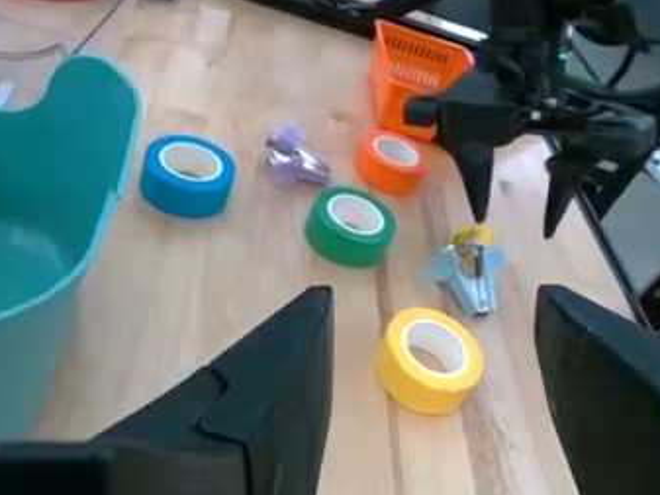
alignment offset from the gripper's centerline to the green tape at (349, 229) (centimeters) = 3 left; 12 down
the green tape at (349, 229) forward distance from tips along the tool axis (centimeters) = 31
